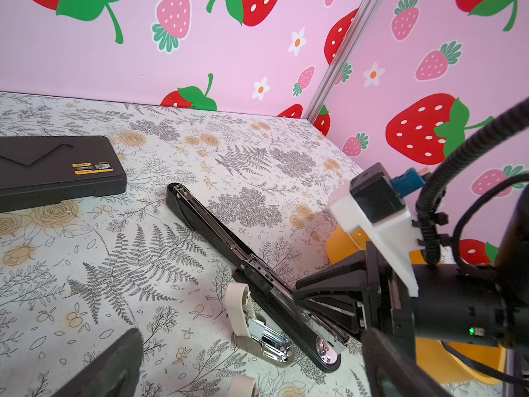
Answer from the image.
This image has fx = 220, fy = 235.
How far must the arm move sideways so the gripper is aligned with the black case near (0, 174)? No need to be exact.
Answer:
254mm left.
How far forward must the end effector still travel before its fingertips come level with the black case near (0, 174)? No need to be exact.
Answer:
161mm.
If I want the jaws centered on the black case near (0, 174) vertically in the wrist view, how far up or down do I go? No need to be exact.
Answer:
18mm up.
